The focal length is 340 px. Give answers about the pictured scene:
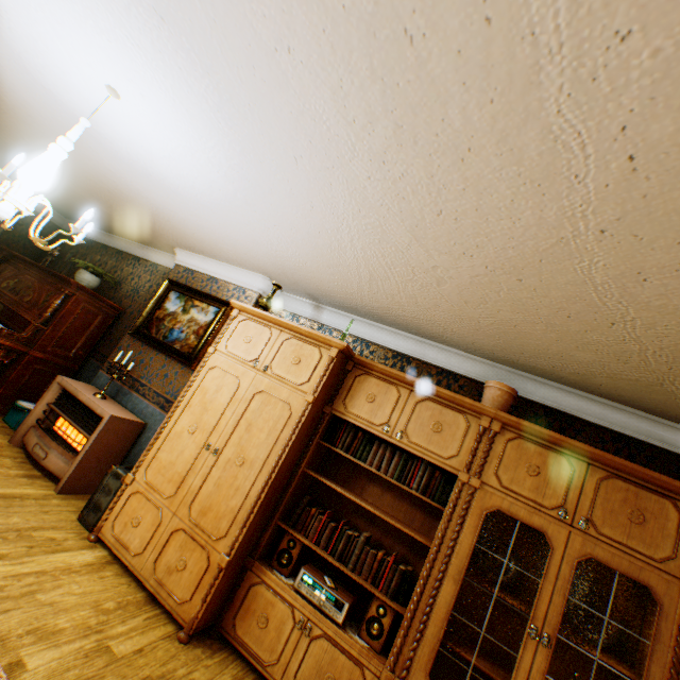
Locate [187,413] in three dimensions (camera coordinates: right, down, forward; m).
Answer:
(-1.51, 0.73, 3.37)

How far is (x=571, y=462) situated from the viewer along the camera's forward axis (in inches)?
98.4

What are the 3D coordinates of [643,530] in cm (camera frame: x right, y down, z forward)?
(199, 125, 223)

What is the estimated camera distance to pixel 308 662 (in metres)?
2.47

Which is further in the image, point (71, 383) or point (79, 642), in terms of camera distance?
point (71, 383)

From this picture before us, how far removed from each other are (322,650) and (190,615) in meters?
1.03

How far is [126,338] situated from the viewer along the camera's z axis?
4.95 m

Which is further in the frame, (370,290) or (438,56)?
(370,290)

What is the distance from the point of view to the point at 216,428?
3.20 m

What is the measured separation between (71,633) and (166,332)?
3.34 meters

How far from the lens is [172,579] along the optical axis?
275cm

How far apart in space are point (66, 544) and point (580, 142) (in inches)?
172

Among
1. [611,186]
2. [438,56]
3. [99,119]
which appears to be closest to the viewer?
[438,56]

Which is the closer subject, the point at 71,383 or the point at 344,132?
the point at 344,132

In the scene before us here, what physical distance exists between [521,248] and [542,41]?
1.01 meters

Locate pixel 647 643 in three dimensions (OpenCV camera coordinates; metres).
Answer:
(1.97, 1.94, 2.18)

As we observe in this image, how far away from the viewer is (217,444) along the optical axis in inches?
123

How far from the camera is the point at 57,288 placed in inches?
204

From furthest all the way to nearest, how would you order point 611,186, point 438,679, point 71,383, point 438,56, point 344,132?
point 71,383 → point 438,679 → point 344,132 → point 611,186 → point 438,56

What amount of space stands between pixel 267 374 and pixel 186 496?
127 cm

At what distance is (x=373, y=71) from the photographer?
1.44m

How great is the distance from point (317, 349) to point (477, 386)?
1.73 metres

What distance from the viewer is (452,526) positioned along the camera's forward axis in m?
2.56
